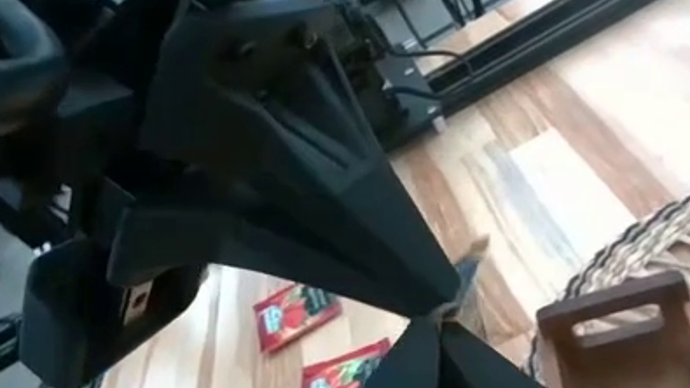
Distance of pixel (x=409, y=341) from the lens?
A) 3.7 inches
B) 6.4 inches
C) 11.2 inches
A) 3.7 inches
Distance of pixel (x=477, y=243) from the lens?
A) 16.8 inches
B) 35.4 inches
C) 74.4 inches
A) 16.8 inches
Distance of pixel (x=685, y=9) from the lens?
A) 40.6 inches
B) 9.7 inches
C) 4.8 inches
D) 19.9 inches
D) 19.9 inches
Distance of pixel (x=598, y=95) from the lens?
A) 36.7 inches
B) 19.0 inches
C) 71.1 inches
B) 19.0 inches
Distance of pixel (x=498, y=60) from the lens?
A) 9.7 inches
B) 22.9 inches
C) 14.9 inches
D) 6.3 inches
B) 22.9 inches
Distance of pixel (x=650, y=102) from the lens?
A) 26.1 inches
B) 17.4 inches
B) 17.4 inches
